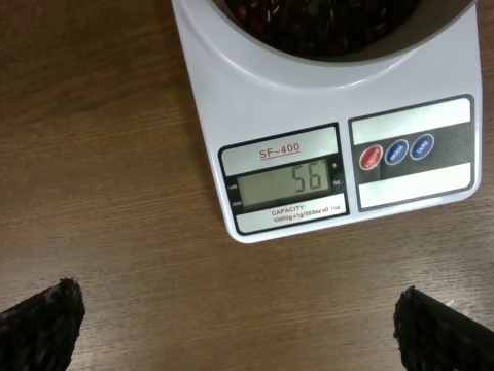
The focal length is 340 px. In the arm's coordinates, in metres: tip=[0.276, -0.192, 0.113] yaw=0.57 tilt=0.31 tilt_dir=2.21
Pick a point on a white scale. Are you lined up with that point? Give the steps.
White scale: pixel (327, 155)
Spot straight below the gripper: (247, 216)
Error right in the picture ≈ 0.045 m
Error up in the picture ≈ 0.038 m
Picture right, in the arm's axes = (cos(yaw), sin(yaw)) = (cos(0.57), sin(0.57)) = (0.842, 0.540)
Picture up, in the arm's axes = (-sin(yaw), cos(yaw)) = (-0.540, 0.842)
Move = error right × picture right + error up × picture up = 0.045 × (0.842, 0.540) + 0.038 × (-0.540, 0.842) = (0.017, 0.056) m
Target = tip + move = (0.276, -0.192) + (0.017, 0.056) = (0.293, -0.136) m
Length of the move = √(0.017² + 0.056²) = 0.059 m
Lined up (within 0.02 m)? 0.059 ≥ 0.02, so no
